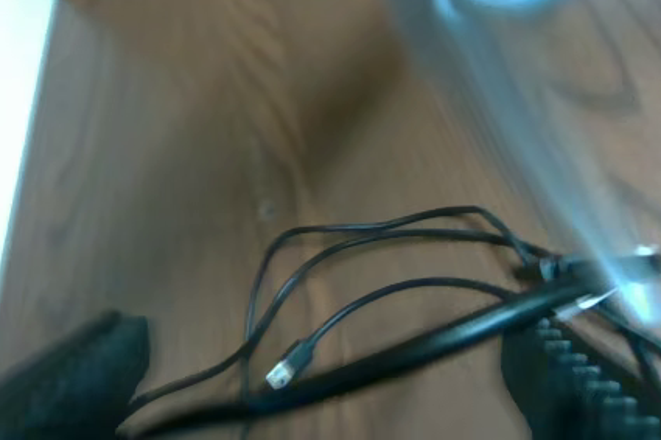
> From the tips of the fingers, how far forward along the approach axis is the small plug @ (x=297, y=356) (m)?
About 0.165 meters.
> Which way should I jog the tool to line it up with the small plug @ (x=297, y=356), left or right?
Left.
